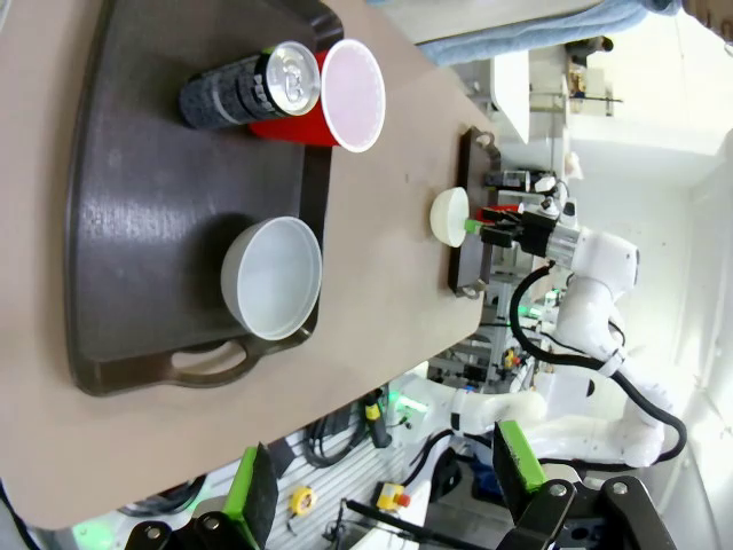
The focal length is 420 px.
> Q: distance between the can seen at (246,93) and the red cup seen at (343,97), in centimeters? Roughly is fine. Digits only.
12
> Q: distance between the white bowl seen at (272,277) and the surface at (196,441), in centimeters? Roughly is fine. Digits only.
18
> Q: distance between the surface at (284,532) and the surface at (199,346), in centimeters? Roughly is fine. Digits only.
61
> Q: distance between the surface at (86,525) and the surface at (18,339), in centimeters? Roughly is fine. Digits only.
28
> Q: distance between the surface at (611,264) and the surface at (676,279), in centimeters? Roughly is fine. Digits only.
470
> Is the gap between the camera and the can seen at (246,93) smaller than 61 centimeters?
Yep.
